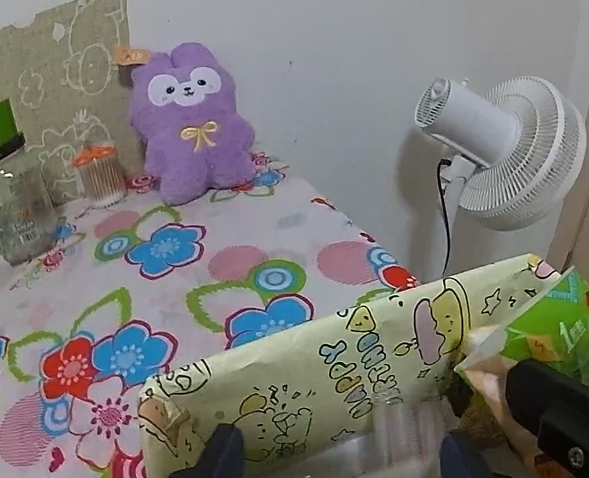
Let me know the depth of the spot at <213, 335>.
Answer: approximately 29.1 centimetres
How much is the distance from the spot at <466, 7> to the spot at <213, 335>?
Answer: approximately 74.3 centimetres
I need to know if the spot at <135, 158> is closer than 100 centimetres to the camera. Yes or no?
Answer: yes
